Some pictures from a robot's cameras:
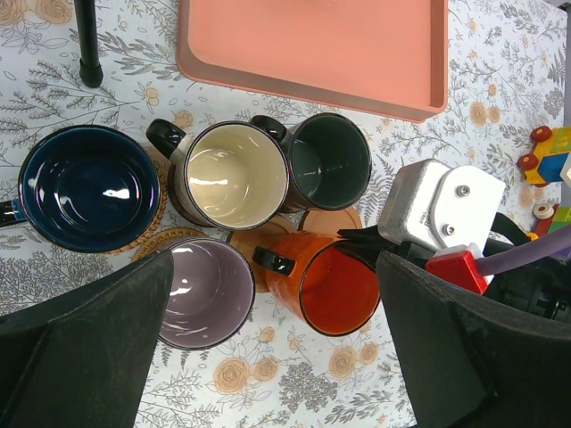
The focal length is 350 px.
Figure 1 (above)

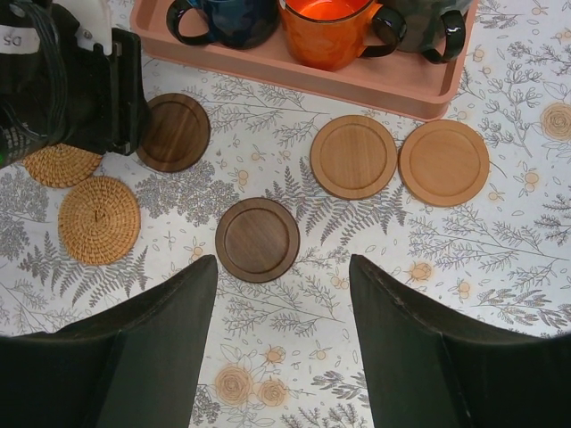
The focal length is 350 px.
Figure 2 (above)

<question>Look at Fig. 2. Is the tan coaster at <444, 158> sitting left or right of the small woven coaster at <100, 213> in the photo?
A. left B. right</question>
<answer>B</answer>
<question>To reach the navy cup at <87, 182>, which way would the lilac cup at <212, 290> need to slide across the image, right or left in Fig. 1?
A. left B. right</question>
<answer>A</answer>
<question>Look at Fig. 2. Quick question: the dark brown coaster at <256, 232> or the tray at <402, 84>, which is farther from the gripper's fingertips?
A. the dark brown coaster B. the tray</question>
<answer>B</answer>
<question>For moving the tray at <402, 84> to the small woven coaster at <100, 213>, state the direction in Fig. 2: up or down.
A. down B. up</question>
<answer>A</answer>
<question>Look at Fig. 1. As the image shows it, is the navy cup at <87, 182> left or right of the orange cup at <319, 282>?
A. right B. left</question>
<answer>B</answer>
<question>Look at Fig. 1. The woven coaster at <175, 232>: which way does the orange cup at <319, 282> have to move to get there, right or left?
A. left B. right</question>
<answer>A</answer>
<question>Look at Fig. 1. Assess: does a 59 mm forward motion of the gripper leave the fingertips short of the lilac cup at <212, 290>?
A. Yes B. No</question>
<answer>A</answer>
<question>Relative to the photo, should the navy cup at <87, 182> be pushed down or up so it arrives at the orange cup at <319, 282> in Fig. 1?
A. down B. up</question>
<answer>A</answer>
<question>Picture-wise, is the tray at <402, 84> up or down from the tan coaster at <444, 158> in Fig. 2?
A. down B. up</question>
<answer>B</answer>
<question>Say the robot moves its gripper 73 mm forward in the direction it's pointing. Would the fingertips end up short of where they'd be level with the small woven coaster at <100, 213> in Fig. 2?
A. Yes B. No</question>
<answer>A</answer>
